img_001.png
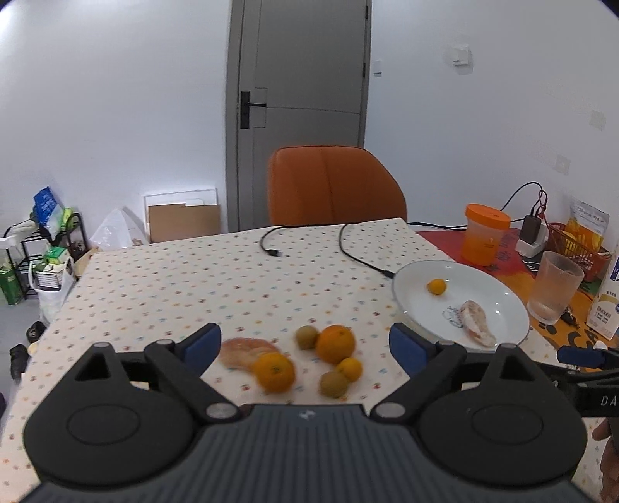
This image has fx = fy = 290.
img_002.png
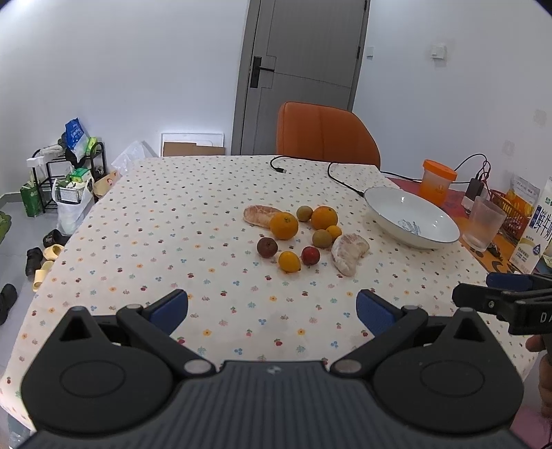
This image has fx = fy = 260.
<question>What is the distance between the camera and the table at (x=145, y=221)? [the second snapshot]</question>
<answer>Roughly 35.9 cm</answer>
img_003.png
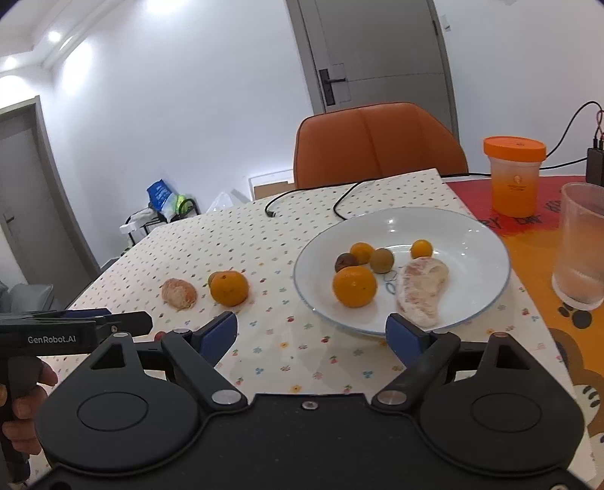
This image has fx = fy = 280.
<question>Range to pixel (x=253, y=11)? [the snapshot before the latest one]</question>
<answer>Roughly 127.4 cm</answer>
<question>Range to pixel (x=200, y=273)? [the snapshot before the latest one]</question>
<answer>Roughly 28.7 cm</answer>
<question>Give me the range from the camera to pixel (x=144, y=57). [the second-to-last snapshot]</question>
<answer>Roughly 130.7 cm</answer>
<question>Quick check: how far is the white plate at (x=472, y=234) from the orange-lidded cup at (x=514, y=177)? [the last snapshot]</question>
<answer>Roughly 14.4 cm</answer>
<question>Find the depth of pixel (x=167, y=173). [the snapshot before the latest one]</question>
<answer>Roughly 52.3 cm</answer>
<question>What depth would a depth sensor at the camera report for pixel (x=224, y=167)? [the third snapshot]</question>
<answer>Roughly 184.8 cm</answer>
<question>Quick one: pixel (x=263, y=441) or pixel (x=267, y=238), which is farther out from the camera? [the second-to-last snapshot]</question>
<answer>Pixel (x=267, y=238)</answer>
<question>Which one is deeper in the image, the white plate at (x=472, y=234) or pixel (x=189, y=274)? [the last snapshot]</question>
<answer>Pixel (x=189, y=274)</answer>
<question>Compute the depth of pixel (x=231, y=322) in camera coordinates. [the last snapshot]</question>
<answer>Roughly 12.2 cm</answer>
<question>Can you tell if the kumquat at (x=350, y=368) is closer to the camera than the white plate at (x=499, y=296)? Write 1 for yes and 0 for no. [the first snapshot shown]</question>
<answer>1</answer>
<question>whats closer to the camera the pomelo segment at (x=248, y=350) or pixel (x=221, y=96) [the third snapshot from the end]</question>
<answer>The pomelo segment at (x=248, y=350)</answer>
